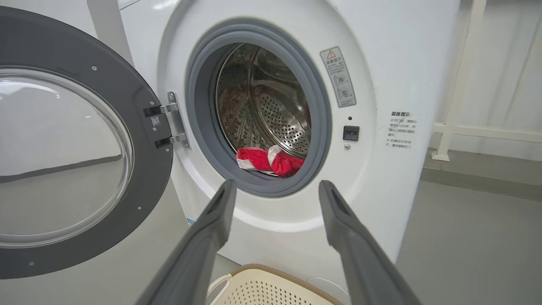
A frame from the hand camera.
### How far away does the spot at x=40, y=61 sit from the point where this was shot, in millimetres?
308 mm, roughly.

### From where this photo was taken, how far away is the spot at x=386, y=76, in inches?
9.6 in, roughly.

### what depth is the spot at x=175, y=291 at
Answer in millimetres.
Approximately 52 mm.

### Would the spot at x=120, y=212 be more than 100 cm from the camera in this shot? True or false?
False

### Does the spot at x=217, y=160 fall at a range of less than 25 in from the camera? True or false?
True

